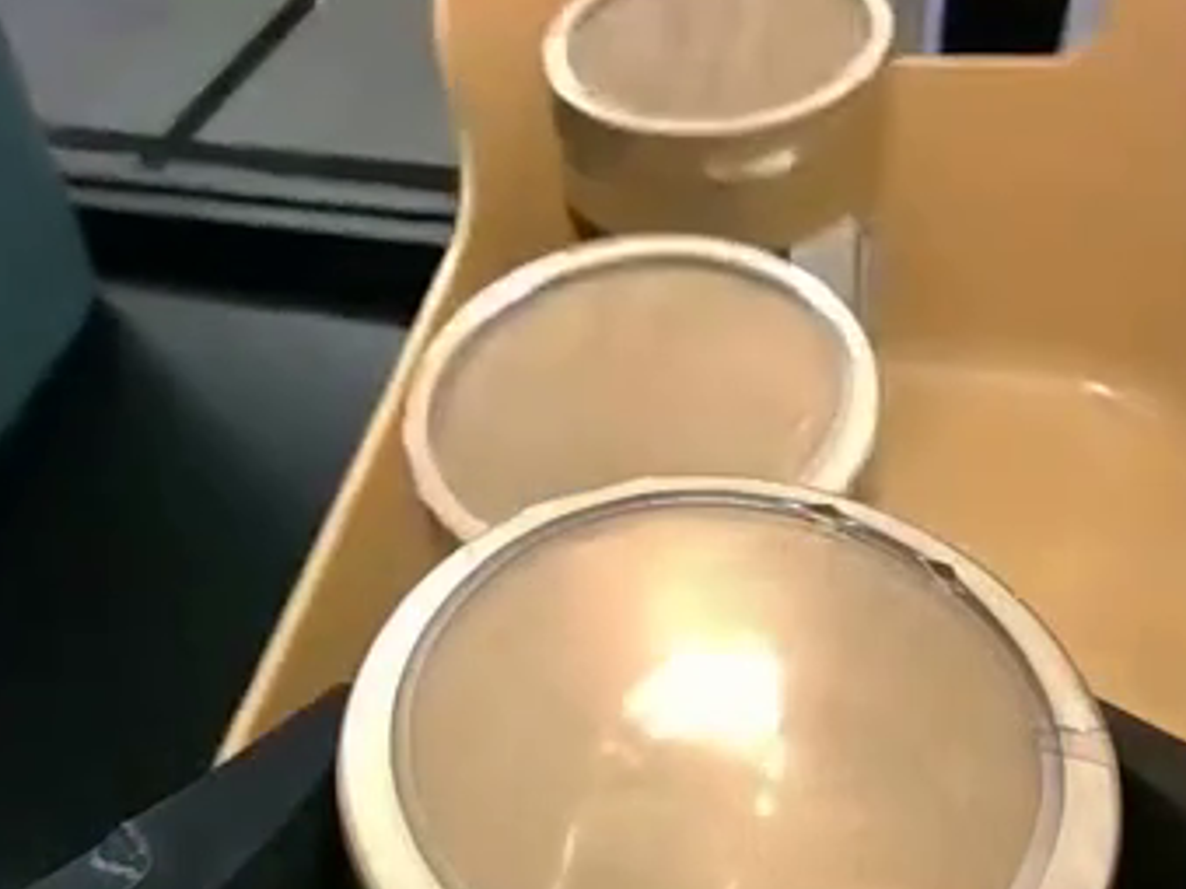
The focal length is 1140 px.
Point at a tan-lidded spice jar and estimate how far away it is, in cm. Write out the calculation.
Pixel: (718, 768)
Opposite edges: (344, 831), (1117, 831)
Apparent span = 1117 - 344 = 773 px
Real span ~ 5.4 cm
Distance from the camera = focal length * real span / apparent span = 1140 * 5.4 / 773 = 8.0 cm
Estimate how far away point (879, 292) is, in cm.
28.5
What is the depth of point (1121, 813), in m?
0.081
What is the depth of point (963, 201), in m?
0.264
